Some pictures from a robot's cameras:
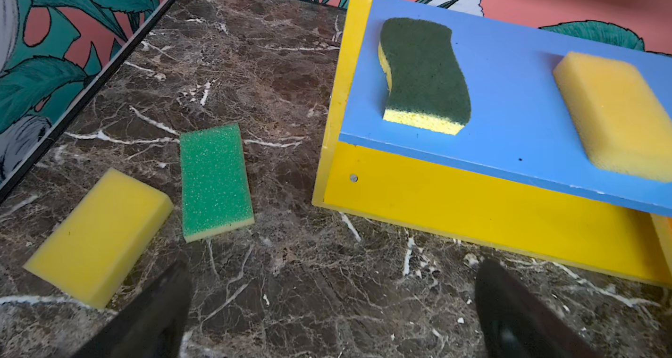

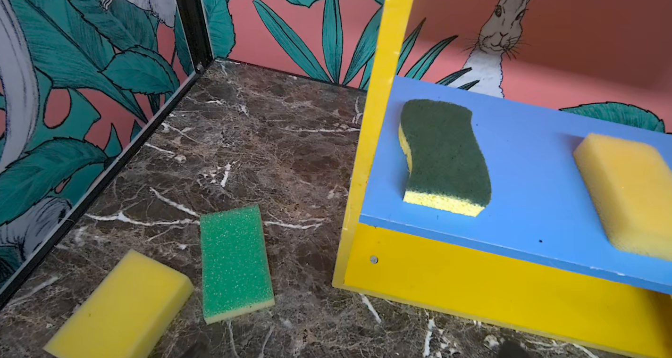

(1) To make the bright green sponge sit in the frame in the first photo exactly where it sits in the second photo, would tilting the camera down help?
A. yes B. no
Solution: B.
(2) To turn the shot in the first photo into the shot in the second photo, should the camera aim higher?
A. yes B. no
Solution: A.
